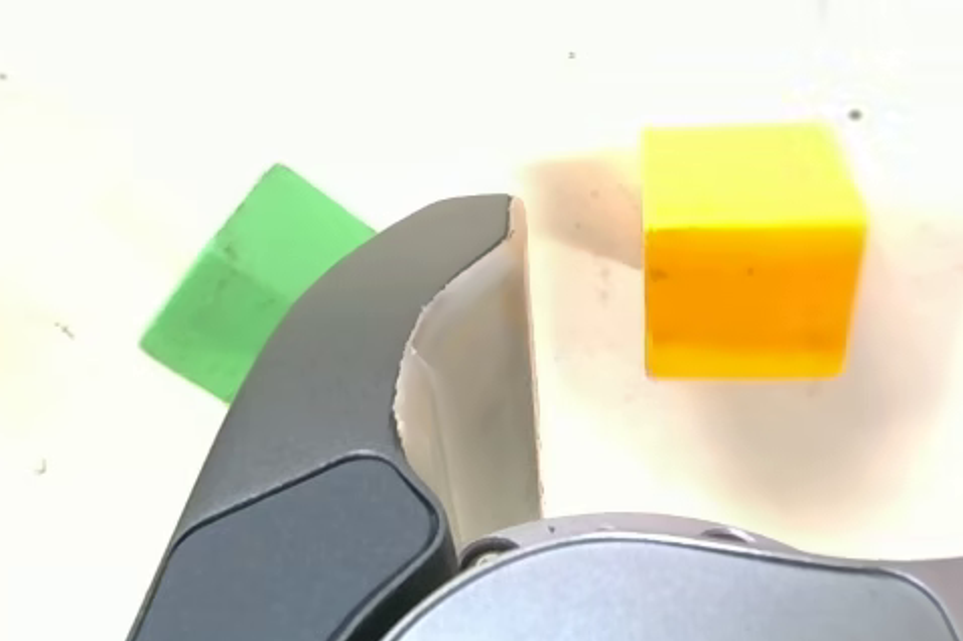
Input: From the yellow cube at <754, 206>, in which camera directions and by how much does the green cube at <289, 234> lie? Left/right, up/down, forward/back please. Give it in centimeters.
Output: left: 9.7, down: 0.4, forward: 3.2
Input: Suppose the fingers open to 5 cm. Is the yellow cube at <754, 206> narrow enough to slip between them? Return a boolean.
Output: True
